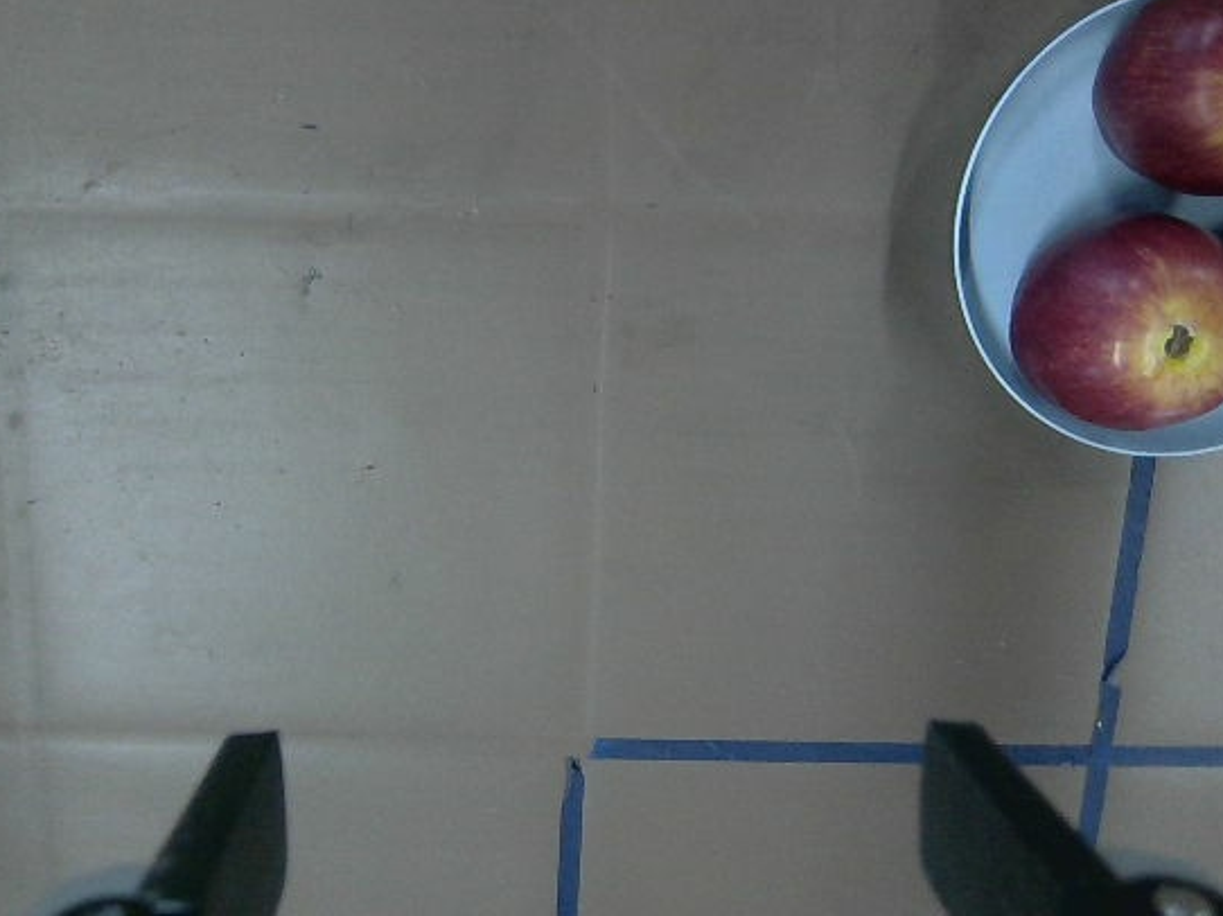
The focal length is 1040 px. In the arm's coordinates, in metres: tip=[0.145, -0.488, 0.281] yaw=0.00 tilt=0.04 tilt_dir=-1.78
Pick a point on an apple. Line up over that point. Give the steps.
Apple: pixel (1124, 316)
Spot straight below the gripper: (556, 424)
Error right in the image ≈ 0.197 m
Error up in the image ≈ 0.047 m
Image right, in the arm's axes = (cos(yaw), sin(yaw)) = (cos(0.00), sin(0.00)) = (1.000, 0.000)
Image up, in the arm's axes = (-sin(yaw), cos(yaw)) = (0.000, 1.000)
Move = error right × image right + error up × image up = 0.197 × (1.000, 0.000) + 0.047 × (0.000, 1.000) = (0.197, 0.047) m
Goal = tip + move = (0.145, -0.488) + (0.197, 0.047) = (0.342, -0.441) m
Length of the move = √(0.197² + 0.047²) = 0.203 m
Already lined up (within 0.02 m)? 0.203 ≥ 0.02, so no
